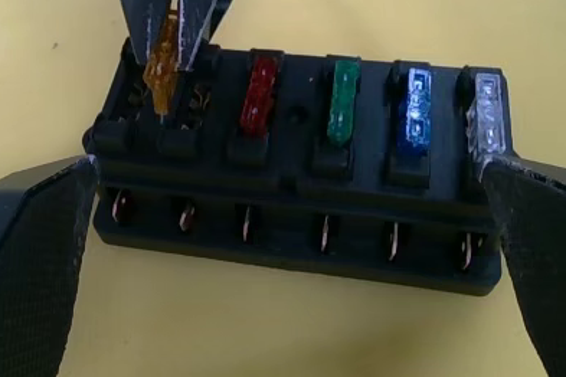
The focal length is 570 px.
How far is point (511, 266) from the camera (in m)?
0.09
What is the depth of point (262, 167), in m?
0.12
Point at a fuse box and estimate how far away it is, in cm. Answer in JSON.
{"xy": [298, 164], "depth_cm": 11.8}
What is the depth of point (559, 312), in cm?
7.8
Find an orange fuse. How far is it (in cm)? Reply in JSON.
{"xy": [160, 74], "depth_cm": 11.3}
